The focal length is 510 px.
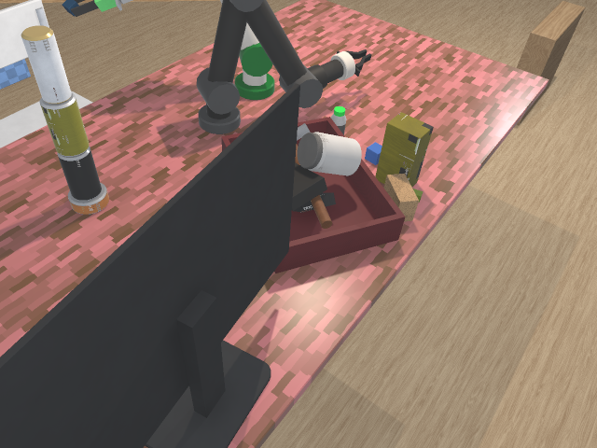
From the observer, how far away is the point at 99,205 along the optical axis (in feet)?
3.809

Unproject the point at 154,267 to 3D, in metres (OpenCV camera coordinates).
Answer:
(-0.159, 0.048, 0.564)

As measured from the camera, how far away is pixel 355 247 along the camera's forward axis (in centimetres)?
112.6

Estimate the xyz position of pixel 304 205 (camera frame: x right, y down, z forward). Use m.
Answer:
(0.014, -0.041, 1.146)

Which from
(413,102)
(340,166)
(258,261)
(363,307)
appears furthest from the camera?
(413,102)

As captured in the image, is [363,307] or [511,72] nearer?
[363,307]

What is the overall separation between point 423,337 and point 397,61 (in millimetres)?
1035

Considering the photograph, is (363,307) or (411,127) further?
(411,127)

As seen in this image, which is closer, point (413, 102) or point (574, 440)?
point (413, 102)

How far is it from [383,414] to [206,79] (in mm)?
1236

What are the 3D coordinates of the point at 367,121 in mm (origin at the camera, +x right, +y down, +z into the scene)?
(201, -299, 1495)

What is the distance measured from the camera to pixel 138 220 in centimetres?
116.2

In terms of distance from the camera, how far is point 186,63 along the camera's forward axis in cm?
166.5

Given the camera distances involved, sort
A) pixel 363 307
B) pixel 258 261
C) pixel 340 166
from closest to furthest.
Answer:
pixel 258 261 → pixel 363 307 → pixel 340 166

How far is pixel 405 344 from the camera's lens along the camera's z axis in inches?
76.93

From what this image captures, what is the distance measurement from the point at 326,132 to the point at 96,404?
38.38 inches

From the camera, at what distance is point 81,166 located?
1079 mm

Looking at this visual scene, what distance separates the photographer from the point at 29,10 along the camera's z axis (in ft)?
6.290

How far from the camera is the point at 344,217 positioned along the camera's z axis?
47.52 inches

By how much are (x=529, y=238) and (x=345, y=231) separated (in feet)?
5.415

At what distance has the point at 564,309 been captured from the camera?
83.40 inches

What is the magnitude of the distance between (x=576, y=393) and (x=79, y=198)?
5.872 ft

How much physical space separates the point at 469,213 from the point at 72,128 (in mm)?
1963
